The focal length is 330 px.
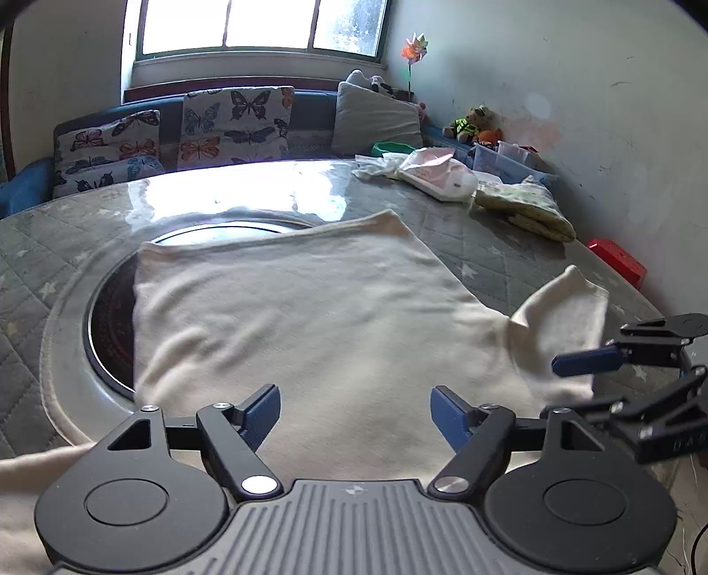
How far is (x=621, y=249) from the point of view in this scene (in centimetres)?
114.7

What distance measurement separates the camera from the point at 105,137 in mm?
1103

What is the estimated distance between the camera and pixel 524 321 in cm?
26.3

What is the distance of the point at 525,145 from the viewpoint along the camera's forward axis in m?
1.548

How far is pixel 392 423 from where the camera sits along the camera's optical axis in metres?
0.186

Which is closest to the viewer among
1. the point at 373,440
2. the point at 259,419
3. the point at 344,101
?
the point at 259,419

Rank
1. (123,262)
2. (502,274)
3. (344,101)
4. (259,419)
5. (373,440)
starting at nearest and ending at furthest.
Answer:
(259,419), (373,440), (123,262), (502,274), (344,101)

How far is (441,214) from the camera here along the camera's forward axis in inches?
18.06

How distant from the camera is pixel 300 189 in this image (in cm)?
45.0

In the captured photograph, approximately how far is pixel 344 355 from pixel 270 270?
0.115 metres

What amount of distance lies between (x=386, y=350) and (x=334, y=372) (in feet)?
0.140

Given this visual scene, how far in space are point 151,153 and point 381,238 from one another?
160.1 centimetres

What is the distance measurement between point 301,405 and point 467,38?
8.141 feet

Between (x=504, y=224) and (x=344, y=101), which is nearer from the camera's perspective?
(x=504, y=224)

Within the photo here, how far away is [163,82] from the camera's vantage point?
1.580 m

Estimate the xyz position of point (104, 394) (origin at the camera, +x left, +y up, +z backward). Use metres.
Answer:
(0.167, -0.056, -0.167)

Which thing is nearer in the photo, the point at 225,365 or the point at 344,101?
the point at 225,365

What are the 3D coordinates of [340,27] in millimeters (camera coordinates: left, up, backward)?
(138, 2418, -2035)

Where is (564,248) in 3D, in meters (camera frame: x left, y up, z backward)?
(-0.348, 0.104, -0.466)

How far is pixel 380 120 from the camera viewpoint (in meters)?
1.765

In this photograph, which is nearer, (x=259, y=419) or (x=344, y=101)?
(x=259, y=419)

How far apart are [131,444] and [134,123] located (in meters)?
1.806

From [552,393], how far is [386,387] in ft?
0.424
